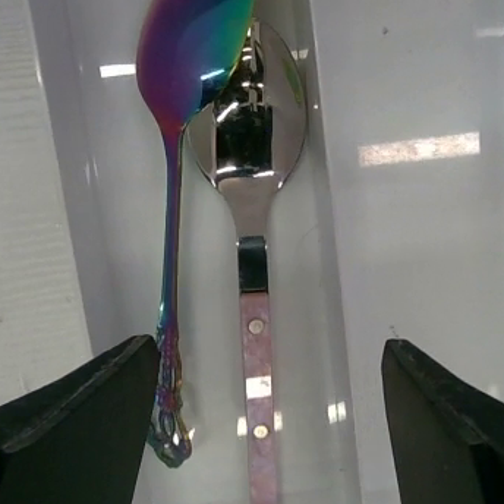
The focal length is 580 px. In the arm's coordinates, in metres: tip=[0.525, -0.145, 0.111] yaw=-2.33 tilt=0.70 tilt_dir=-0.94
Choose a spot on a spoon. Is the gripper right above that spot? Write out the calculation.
Spoon: at (198, 19)
Spot straight below the gripper: (248, 294)
Error right in the image: about -0.016 m
Error up in the image: about 0.091 m
Image right, in the arm's axes = (cos(yaw), sin(yaw)) = (cos(-2.33), sin(-2.33)) = (-0.688, -0.725)
Image up, in the arm's axes = (-sin(yaw), cos(yaw)) = (0.725, -0.688)
Move = error right * image right + error up * image up = -0.016 * (-0.688, -0.725) + 0.091 * (0.725, -0.688) = (0.077, -0.051) m
Goal = tip + move = (0.525, -0.145) + (0.077, -0.051) = (0.602, -0.196) m
Distance to move = sqrt(0.077^2 + (-0.051)^2) = 0.092 m
Lined up (within 0.02 m)? 0.092 >= 0.02, so no
